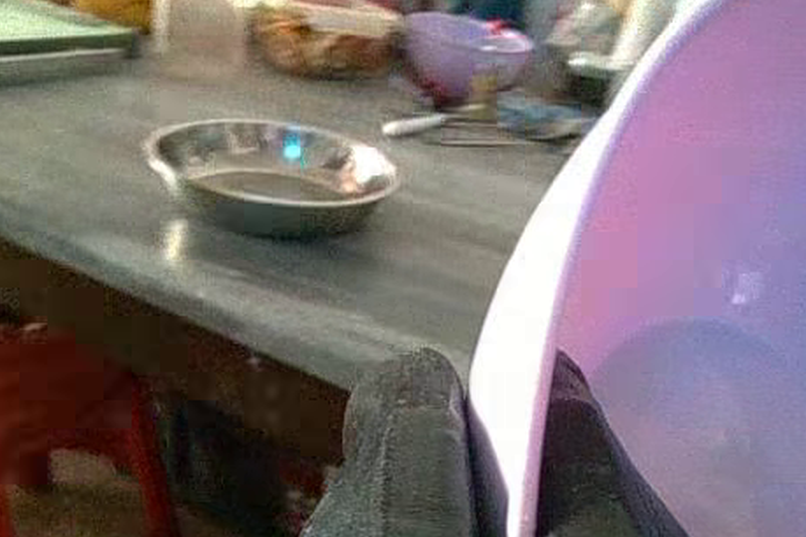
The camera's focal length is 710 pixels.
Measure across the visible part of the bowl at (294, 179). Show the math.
True span ≈ 12.8 cm
Opposite edges: (157, 171), (397, 186)
Span in the image = √((397 − 157)² + (186 − 171)²) = 240 px
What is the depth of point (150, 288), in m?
0.332
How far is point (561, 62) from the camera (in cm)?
81.6
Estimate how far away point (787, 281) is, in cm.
14.3
